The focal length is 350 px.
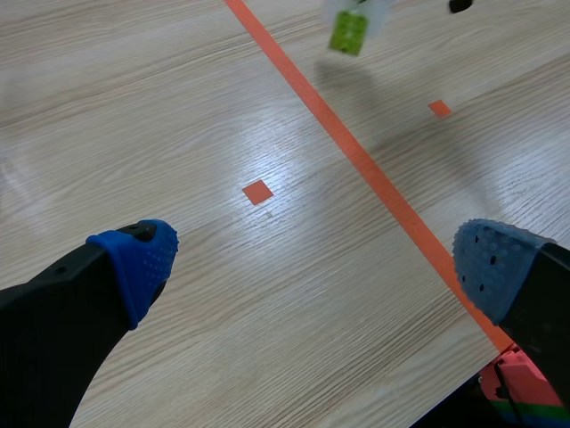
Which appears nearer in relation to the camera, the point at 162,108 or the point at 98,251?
the point at 98,251

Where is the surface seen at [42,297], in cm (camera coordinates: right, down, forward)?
(-4.6, 1.4, 6.5)

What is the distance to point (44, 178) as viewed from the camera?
0.954 feet

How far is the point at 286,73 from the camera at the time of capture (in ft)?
1.165

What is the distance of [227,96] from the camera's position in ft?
1.111

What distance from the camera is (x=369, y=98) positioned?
0.348 m

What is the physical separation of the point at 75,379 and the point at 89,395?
195 mm

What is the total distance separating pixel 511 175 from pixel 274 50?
0.264 metres

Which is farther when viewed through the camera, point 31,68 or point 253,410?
point 31,68

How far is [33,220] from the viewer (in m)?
0.275

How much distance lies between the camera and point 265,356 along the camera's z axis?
24.7cm

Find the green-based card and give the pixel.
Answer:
(348, 31)

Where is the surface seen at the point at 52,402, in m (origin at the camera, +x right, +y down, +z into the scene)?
(-0.047, 0.036, 0.069)

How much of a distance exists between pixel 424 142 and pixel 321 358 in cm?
21.8

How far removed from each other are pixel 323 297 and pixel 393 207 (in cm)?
10.0

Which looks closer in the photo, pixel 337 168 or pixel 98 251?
pixel 98 251

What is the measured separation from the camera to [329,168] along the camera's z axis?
1.027 ft

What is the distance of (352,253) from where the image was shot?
0.282m
